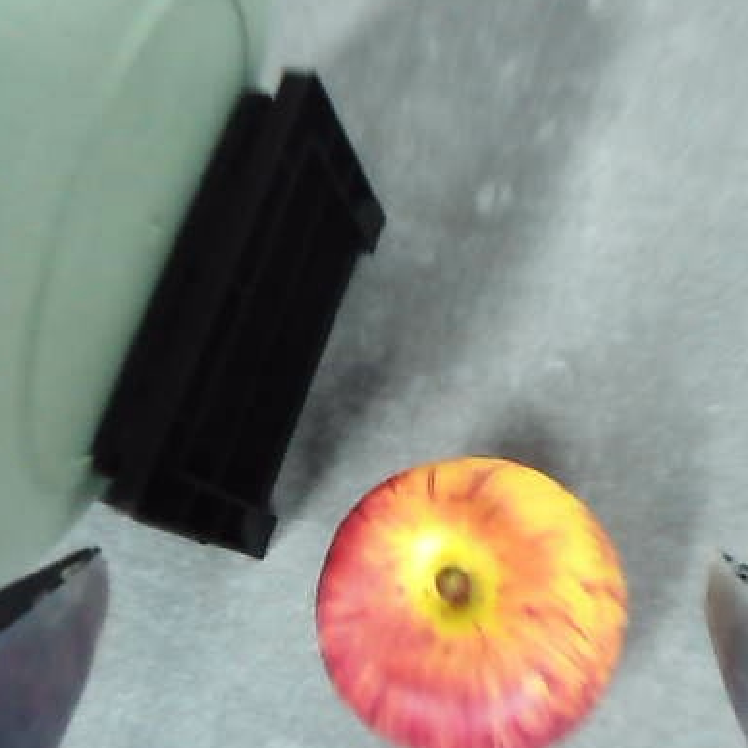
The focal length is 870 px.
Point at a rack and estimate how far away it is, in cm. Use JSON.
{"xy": [241, 320], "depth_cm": 21.8}
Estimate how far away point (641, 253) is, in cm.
27.0
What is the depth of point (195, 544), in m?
0.270
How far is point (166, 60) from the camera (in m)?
0.159
